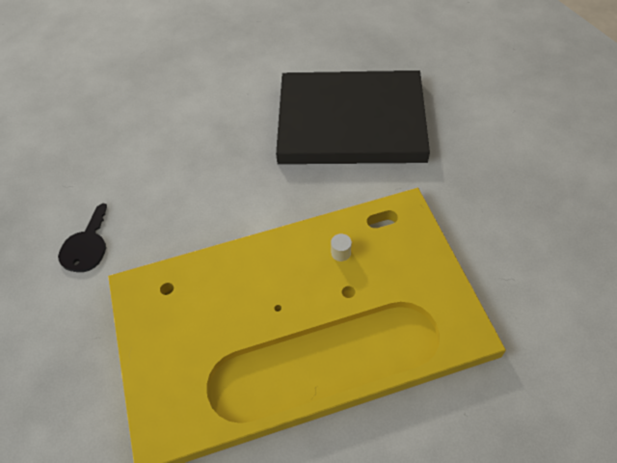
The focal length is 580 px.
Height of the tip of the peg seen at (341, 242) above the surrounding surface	0.4 inches
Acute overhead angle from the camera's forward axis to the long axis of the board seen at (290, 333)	76 deg
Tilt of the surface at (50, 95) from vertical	90 deg
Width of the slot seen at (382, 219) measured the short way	0.4 inches
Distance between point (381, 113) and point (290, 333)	6.6 inches
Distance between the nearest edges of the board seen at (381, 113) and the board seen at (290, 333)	1.1 inches
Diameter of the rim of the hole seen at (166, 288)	0.3 inches
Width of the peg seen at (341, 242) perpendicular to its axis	0.4 inches
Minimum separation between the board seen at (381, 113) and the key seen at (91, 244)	4.4 inches
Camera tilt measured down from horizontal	56 deg
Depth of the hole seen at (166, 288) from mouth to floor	0.4 inches
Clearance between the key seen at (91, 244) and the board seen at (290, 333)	0.7 inches
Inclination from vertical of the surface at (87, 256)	90 deg
